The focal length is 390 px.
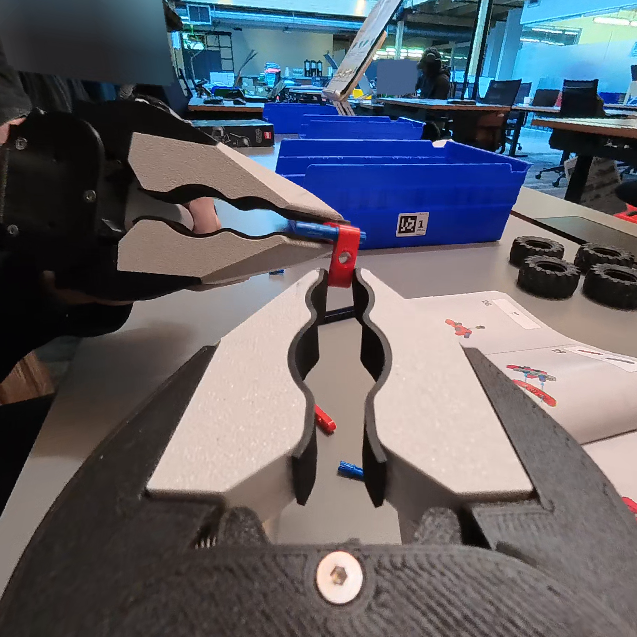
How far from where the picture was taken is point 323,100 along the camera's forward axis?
3.741 m

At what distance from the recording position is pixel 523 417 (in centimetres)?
7.5

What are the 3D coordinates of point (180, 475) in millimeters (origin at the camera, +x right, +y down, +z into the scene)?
(-23, 26, 68)

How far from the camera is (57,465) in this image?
8.35 inches

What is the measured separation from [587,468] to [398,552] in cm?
3.8

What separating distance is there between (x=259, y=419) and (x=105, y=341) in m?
0.275

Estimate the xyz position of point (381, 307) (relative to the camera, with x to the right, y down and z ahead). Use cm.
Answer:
(1.9, -0.3, 10.8)

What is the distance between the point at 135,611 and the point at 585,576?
5.8 cm

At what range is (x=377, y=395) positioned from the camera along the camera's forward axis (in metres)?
0.082

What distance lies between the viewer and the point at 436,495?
0.064 meters

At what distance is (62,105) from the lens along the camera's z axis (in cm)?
114.2

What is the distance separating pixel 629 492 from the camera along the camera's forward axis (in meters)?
0.189

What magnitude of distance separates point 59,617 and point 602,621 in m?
0.067

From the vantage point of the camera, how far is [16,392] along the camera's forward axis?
0.841m

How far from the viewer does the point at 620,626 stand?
47 millimetres

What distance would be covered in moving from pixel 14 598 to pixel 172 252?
0.145 metres

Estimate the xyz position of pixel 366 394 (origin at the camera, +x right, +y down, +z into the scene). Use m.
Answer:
(0.034, 0.050, 0.258)
